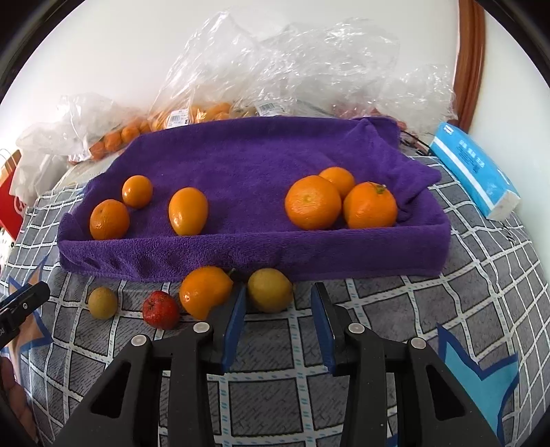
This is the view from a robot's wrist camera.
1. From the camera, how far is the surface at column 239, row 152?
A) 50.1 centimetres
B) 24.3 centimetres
B
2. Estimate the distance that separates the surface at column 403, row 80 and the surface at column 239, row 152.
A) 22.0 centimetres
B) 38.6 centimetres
B
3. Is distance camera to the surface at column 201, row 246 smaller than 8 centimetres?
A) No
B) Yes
A
